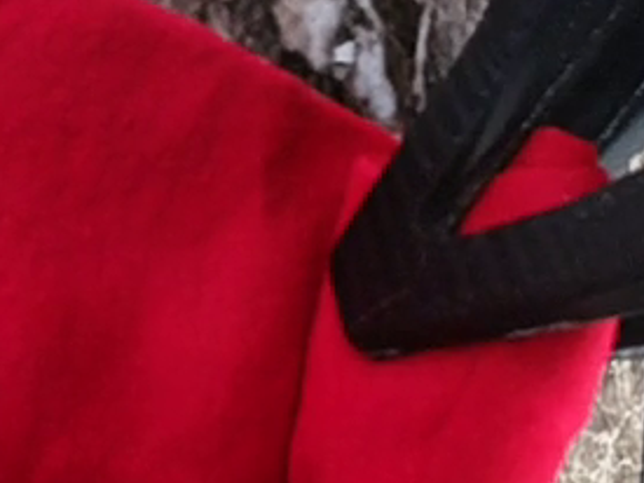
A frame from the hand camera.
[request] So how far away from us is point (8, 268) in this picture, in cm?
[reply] 7.5 cm
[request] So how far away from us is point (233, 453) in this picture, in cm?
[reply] 9.2 cm
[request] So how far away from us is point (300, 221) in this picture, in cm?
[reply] 9.9 cm
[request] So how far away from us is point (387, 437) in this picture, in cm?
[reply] 8.6 cm
